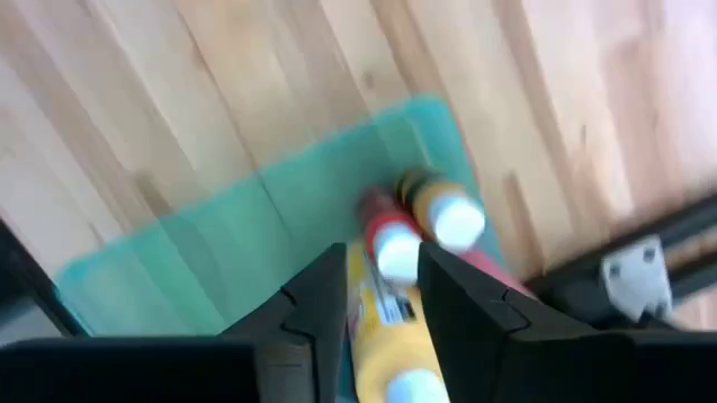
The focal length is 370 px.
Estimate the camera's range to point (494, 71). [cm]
26.9 cm.

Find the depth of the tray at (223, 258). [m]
0.287 m.

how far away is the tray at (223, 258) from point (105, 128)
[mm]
124 mm.

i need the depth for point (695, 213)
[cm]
30.1 cm.

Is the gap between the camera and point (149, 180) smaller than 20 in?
Yes.

